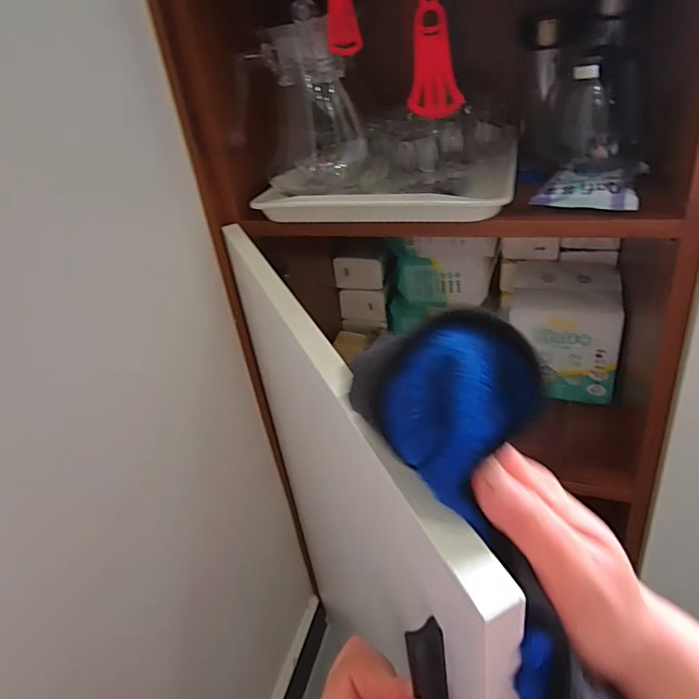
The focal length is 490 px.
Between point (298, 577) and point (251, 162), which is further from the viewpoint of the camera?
point (298, 577)

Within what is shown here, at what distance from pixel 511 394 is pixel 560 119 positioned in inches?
24.08

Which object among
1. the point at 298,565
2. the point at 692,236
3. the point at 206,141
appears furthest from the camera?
the point at 298,565

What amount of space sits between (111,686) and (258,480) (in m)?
0.266

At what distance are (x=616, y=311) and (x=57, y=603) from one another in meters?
0.725

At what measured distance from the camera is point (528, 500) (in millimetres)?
206

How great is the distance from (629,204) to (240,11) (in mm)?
445

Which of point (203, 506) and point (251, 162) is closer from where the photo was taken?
point (251, 162)

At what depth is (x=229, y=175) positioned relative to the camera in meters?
0.551

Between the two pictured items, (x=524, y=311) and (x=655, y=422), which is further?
(x=524, y=311)

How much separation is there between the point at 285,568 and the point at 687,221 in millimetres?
753

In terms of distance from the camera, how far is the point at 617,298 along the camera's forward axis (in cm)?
68.1

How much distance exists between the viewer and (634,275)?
0.665m

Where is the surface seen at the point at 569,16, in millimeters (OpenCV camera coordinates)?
(292, -440, 573)

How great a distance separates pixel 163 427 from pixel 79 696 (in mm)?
250

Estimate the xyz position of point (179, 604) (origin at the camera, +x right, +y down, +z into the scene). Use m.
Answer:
(-0.196, 0.288, 0.628)

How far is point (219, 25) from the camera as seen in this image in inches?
18.65

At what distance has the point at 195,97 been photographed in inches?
19.60

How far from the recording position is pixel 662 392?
53.8 cm

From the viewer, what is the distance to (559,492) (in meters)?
0.229

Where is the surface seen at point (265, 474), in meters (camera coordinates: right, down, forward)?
(-0.122, 0.174, 0.761)

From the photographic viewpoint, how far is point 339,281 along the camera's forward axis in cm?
89.7

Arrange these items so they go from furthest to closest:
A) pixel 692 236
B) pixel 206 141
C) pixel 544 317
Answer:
pixel 544 317 → pixel 206 141 → pixel 692 236
